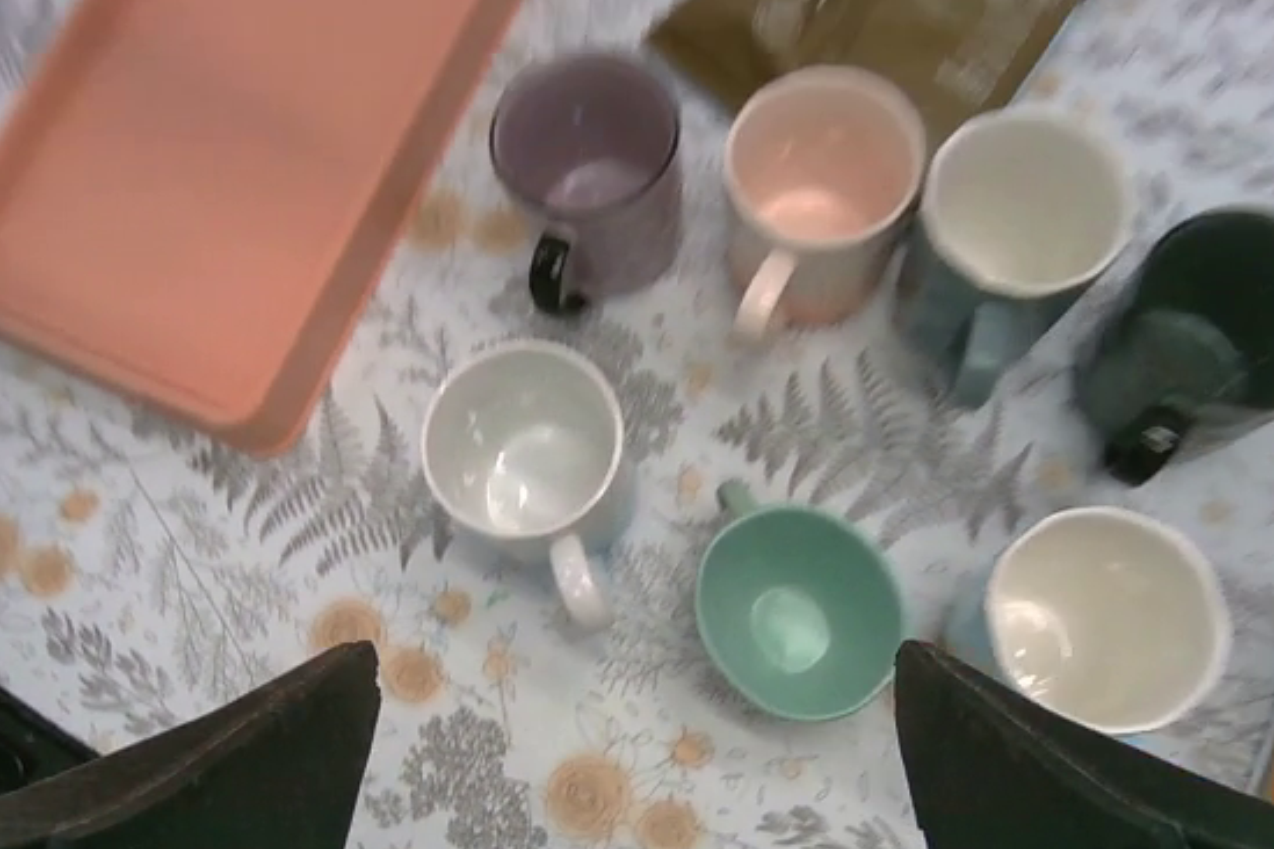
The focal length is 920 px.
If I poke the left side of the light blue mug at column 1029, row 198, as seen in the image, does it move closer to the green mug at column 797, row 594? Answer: No
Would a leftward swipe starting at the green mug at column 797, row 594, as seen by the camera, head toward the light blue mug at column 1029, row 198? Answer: No
